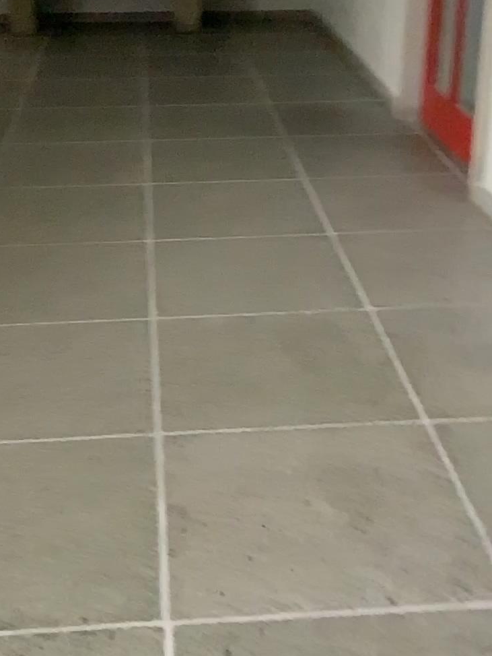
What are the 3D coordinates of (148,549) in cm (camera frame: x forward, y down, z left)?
(232, 47, 21)

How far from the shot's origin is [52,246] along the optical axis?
151 inches

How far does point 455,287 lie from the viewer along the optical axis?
3.55 m

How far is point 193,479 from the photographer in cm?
255

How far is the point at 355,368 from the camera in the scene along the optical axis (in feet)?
9.97

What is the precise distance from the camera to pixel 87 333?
3.23 m

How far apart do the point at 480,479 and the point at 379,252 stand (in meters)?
1.40

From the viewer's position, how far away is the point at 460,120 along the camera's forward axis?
444 cm

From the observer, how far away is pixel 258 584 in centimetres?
222

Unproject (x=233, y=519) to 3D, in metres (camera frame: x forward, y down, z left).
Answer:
(2.41, 0.42, 0.03)

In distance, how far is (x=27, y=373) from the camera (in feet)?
9.86

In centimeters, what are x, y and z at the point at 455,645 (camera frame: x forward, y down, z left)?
(208, 59, -39)

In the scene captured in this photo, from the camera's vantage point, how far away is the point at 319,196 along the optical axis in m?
4.35
